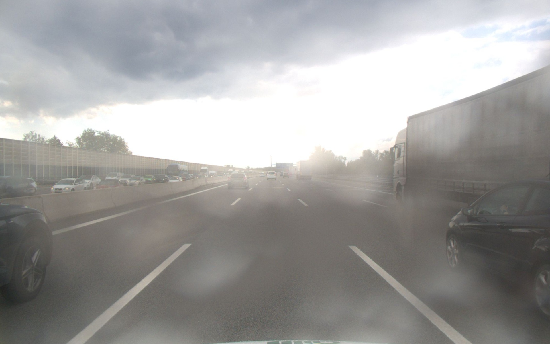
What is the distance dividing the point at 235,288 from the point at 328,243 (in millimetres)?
4569

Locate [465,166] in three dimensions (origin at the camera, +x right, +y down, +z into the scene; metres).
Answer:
(6.25, -0.08, 15.53)

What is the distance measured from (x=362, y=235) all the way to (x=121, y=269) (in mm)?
6280

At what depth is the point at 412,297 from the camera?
19.2 ft

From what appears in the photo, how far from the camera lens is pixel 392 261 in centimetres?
826

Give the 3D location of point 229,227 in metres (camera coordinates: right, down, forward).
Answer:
(-1.45, 1.60, 13.41)

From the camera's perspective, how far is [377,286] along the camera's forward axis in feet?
21.0

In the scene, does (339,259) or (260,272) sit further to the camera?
(339,259)

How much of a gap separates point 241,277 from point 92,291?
206 cm

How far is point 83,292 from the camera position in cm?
601

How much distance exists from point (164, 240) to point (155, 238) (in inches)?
20.0

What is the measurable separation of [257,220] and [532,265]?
10.7 meters

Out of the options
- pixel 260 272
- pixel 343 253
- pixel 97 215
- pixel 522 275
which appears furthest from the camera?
pixel 97 215

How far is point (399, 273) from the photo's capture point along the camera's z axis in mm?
7280

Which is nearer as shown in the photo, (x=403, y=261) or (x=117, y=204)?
(x=403, y=261)

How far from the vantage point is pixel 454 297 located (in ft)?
19.0

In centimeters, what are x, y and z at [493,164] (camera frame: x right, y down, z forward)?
(633, -15, 1368)

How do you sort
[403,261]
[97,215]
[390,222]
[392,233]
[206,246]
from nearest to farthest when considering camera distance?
[403,261]
[206,246]
[392,233]
[390,222]
[97,215]

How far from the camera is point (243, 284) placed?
6473 millimetres

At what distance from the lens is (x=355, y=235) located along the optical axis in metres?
11.7

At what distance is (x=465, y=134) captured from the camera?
15700 mm

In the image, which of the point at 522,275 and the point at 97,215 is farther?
the point at 97,215

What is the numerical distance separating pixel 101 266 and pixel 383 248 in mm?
5552
